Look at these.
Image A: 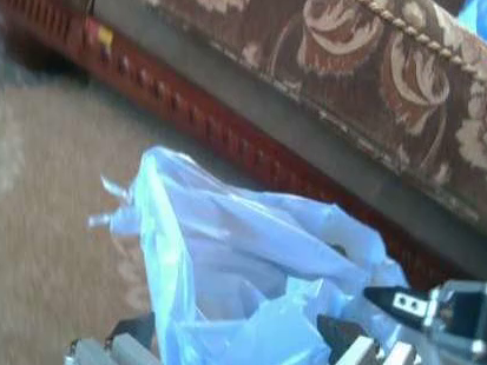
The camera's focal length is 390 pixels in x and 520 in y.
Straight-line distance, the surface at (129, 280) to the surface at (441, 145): 0.586 m.
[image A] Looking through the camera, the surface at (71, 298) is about 0.543 m away.
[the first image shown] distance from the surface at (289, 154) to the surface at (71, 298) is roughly 0.494 m
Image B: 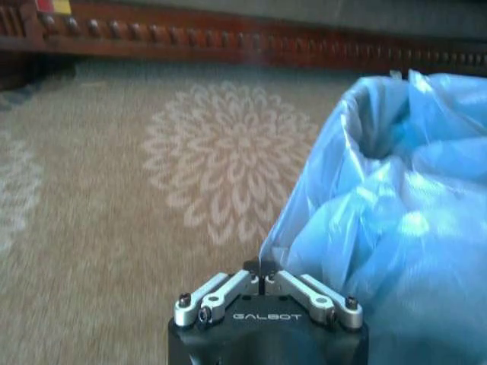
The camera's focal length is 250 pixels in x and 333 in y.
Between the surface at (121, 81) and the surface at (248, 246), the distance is 0.489 m.
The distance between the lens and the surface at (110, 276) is 0.351 m.
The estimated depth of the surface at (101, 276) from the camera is 0.349 m.
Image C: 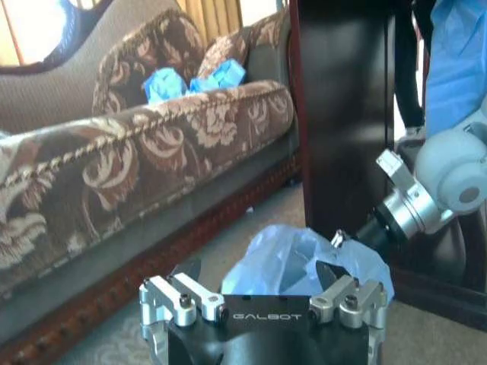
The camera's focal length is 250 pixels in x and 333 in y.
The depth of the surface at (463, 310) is 0.568 m.
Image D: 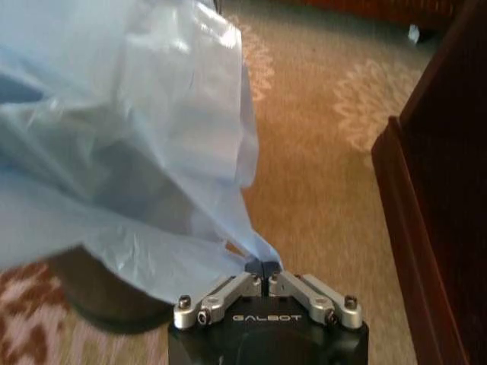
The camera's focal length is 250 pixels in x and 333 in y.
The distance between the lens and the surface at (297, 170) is 0.483 m.
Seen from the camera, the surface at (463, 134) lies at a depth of 0.448 m.
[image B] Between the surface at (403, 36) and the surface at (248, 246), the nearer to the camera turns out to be the surface at (248, 246).
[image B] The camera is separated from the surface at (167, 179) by 0.477 m.
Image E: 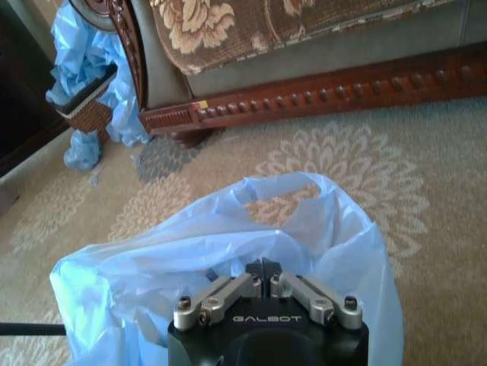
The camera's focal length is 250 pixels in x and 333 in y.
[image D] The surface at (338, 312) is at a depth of 0.120 m.
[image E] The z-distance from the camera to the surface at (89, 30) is 1.172 m.
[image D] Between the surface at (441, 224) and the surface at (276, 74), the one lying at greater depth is the surface at (276, 74).
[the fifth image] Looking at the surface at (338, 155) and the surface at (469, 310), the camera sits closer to the surface at (469, 310).
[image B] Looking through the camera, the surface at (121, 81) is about 0.649 m away.
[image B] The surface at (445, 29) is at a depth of 0.772 m.
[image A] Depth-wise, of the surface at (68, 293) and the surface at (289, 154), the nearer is the surface at (68, 293).
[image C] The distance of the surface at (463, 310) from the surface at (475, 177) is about 0.369 m.
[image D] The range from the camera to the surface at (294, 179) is 0.472 m.
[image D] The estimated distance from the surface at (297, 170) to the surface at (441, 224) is 0.233 m.
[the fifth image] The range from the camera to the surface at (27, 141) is 1.647 m.
